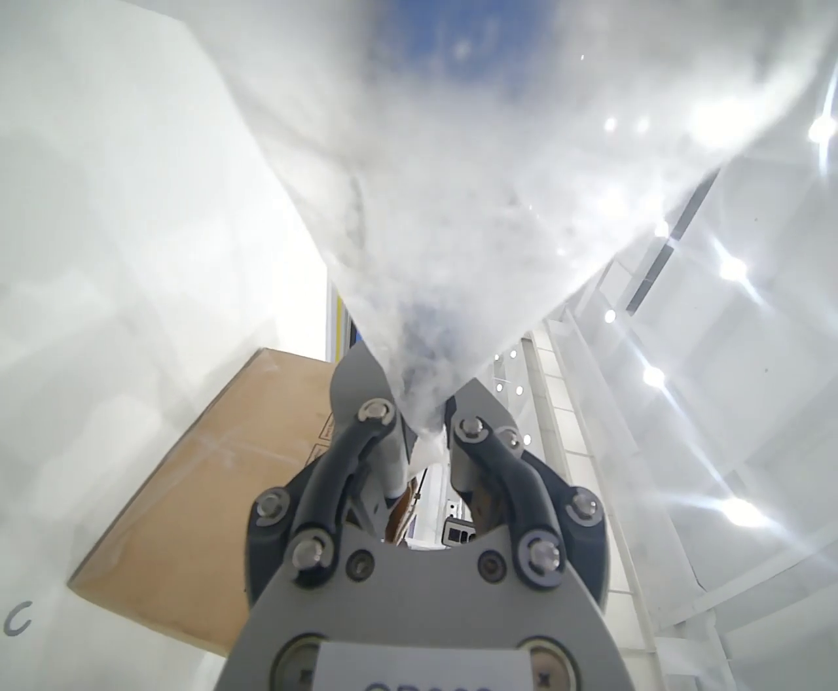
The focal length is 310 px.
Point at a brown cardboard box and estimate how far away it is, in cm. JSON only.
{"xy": [167, 567], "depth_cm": 17.8}
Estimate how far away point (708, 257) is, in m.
5.307
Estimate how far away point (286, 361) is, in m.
0.327
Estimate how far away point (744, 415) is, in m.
4.453
